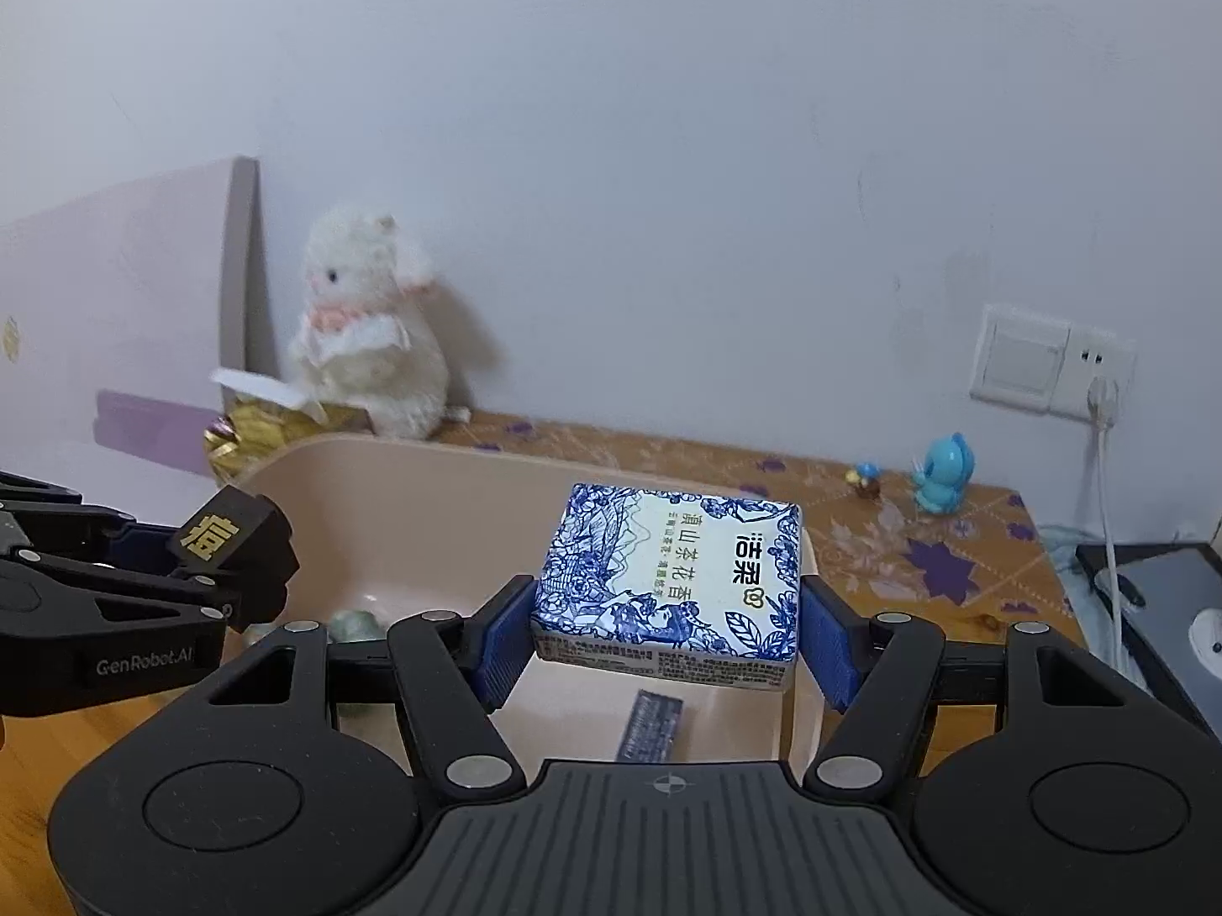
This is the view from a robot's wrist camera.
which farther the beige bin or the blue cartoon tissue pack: the beige bin
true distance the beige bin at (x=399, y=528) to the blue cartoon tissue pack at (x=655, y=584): 27.6 centimetres
